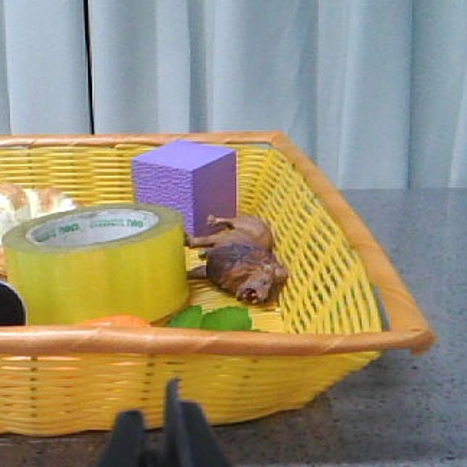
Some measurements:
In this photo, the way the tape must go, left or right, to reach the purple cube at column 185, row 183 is right.
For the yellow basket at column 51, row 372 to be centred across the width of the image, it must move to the right.
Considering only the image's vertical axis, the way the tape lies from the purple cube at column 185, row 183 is down.
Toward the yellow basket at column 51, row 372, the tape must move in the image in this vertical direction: down.
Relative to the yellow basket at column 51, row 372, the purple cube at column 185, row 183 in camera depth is farther.
